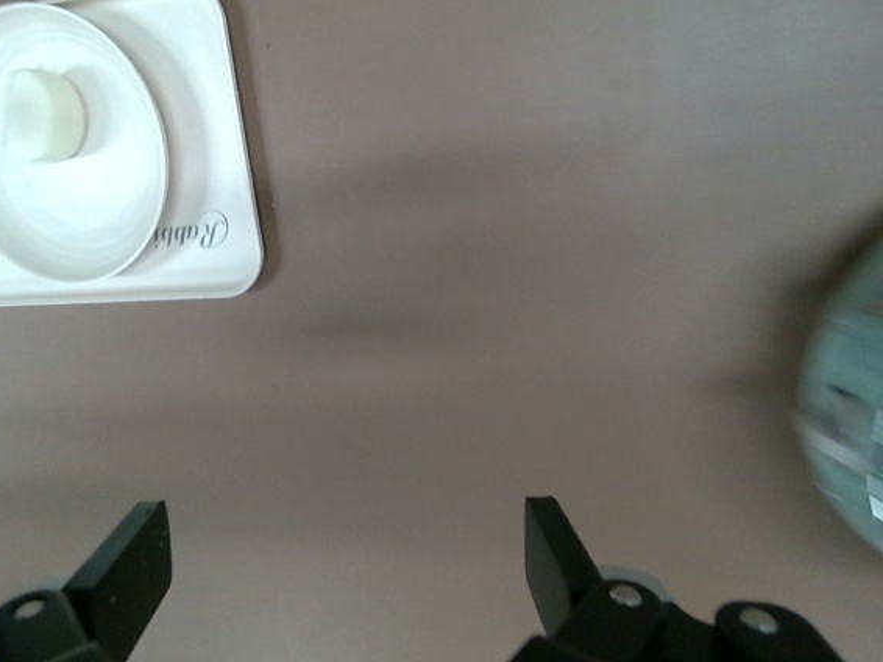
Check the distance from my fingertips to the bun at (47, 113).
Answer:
Something like 14.8 inches.
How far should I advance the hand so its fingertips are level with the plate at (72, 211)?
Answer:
Roughly 12.5 inches ahead of the tips.
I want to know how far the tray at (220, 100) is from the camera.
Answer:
Approximately 16.1 inches.
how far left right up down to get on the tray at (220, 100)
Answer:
Correction is 4.0 inches left and 6.2 inches up.
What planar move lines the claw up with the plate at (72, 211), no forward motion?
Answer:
9.1 inches left and 3.3 inches up.
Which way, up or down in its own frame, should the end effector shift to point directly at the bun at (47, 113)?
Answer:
Move the gripper up.
